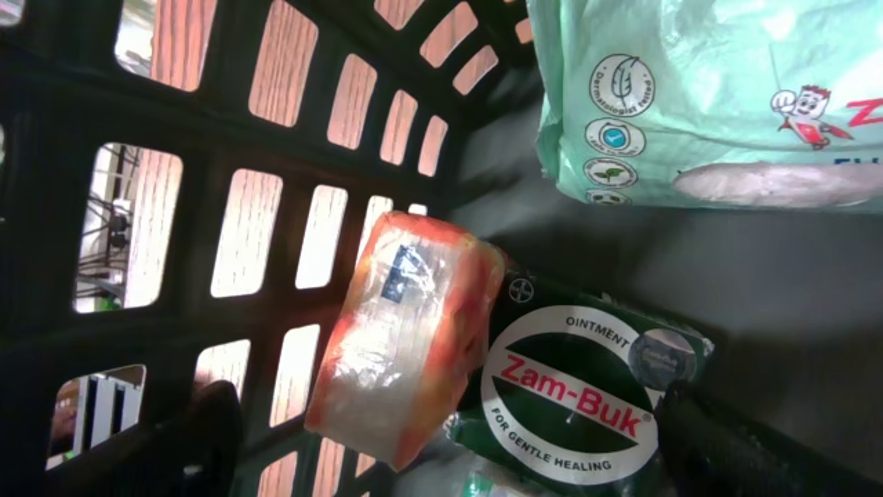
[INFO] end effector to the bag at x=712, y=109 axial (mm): 31
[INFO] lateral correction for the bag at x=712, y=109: right
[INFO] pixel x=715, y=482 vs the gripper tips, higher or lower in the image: lower
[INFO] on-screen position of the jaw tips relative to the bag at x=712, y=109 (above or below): below
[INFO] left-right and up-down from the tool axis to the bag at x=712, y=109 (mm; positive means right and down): (60, -57)
